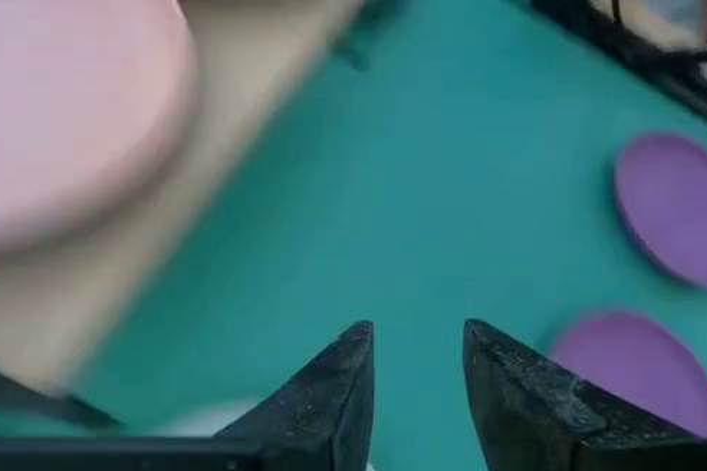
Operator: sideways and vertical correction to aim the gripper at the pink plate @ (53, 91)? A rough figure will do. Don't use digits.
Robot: Left: fifteen centimetres, up: six centimetres
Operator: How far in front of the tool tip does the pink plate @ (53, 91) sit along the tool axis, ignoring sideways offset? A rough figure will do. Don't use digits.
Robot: Twelve centimetres
